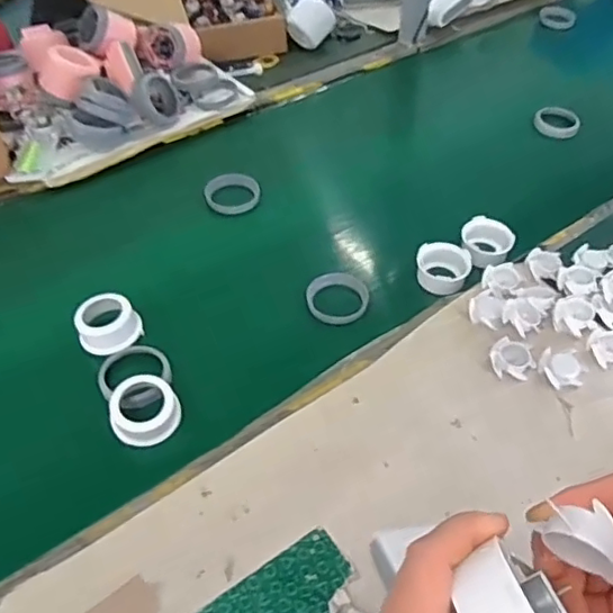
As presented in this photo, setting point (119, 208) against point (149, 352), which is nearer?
point (149, 352)

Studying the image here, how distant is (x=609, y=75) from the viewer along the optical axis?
1.178 metres

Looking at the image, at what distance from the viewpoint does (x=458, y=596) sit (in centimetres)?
21.7

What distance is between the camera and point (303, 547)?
1.491 ft

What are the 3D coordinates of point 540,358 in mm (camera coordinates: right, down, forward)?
(209, 46, 555)

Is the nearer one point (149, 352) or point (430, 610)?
point (430, 610)

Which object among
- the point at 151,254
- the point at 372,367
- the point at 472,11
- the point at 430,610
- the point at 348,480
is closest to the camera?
the point at 430,610

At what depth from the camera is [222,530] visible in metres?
0.465

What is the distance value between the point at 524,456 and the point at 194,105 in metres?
0.584

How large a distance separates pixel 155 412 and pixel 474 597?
13.93 inches

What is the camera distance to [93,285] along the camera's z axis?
2.311ft

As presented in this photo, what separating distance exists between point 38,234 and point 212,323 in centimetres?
26.0

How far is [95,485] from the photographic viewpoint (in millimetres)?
627

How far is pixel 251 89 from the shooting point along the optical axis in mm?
855

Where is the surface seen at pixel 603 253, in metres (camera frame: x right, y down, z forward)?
(0.306, -0.054, 0.639)

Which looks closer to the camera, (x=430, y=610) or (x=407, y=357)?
(x=430, y=610)

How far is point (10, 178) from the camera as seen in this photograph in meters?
0.726

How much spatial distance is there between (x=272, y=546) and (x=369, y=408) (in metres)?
0.135

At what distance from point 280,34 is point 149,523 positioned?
0.713m

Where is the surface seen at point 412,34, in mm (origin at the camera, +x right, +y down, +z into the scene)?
(158, -402, 943)

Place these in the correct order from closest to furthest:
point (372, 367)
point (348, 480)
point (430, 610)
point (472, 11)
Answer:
point (430, 610), point (348, 480), point (372, 367), point (472, 11)

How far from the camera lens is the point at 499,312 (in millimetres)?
582

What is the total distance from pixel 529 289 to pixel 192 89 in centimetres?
50.6
